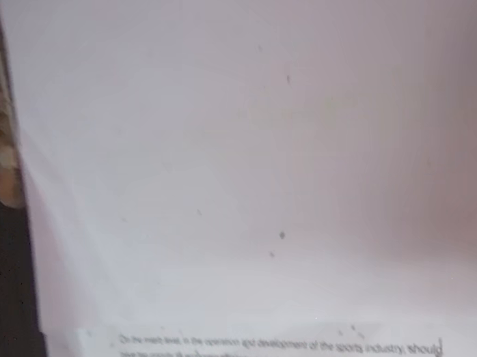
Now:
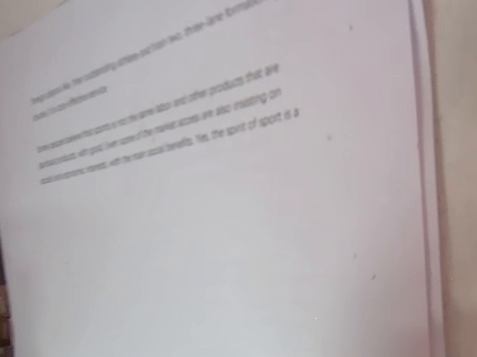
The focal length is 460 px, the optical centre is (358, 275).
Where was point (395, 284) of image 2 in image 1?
out of view
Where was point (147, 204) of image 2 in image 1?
out of view
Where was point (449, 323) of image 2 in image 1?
out of view
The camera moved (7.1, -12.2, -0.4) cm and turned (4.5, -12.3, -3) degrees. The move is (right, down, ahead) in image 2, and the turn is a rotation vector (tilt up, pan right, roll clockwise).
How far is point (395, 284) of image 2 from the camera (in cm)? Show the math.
Match in image 1: out of view, so can't triangulate
Estimated depth ≈ 12.2 cm
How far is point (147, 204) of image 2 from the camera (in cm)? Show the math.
Match in image 1: out of view, so can't triangulate
Estimated depth ≈ 17.2 cm
